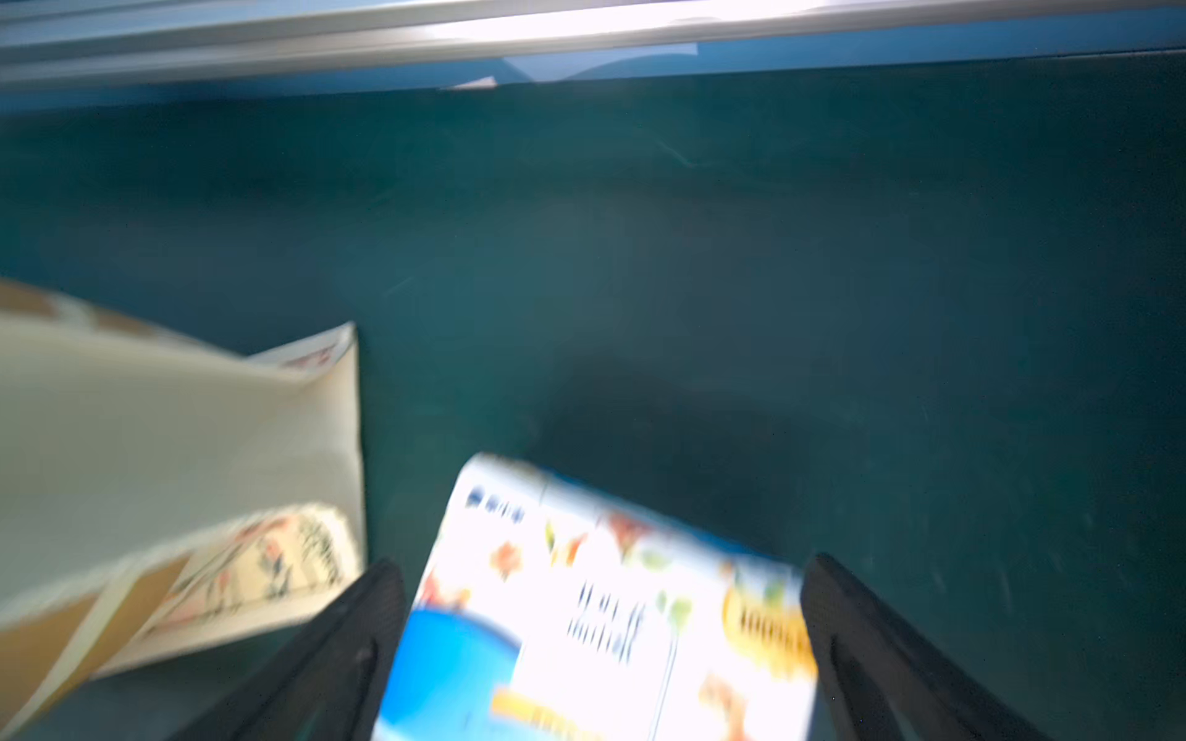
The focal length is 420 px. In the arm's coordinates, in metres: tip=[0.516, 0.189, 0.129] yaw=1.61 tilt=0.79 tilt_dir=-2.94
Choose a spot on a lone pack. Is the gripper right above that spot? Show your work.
Lone pack: at (597, 609)
Where the gripper would land: (617, 559)
Gap right in the picture ≈ -0.007 m
Gap up in the picture ≈ -0.015 m
Picture right, in the arm's axes = (cos(yaw), sin(yaw)) = (cos(1.61), sin(1.61)) = (-0.039, 0.999)
Picture up, in the arm's axes = (-sin(yaw), cos(yaw)) = (-0.999, -0.039)
Move = gap right · picture right + gap up · picture up = -0.007 · (-0.039, 0.999) + (-0.015) · (-0.999, -0.039) = (0.015, -0.006) m
New position = tip + move = (0.516, 0.189) + (0.015, -0.006) = (0.531, 0.183) m
Length of the move = √(0.015² + (-0.006)²) = 0.016 m
Lined up (within 0.02 m)? 0.016 < 0.02, so yes
